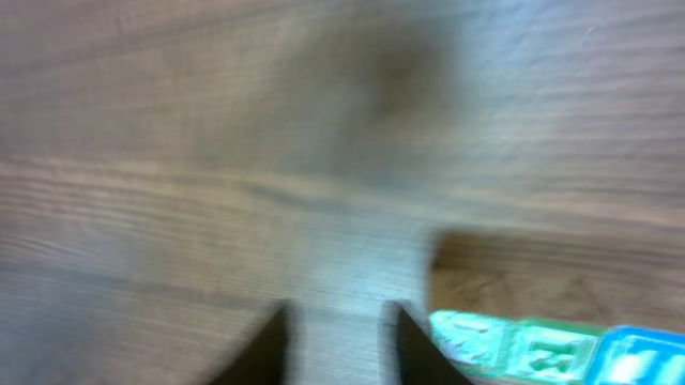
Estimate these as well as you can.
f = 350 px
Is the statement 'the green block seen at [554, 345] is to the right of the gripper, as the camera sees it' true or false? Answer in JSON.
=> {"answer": "true"}
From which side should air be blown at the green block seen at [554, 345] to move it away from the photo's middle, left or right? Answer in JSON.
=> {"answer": "left"}
